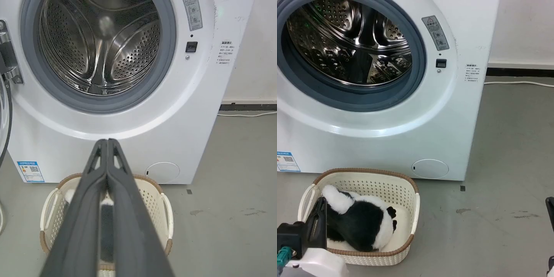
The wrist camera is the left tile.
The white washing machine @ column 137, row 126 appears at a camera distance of 53.5 cm.
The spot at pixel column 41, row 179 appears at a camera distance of 63.1 cm.
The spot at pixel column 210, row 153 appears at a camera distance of 87.0 cm.
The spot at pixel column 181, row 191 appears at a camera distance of 70.4 cm.
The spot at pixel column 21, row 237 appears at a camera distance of 52.5 cm.
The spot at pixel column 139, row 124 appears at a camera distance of 53.0 cm.
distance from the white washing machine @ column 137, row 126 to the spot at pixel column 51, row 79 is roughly 25.9 cm
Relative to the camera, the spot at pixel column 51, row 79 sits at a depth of 43.8 cm.
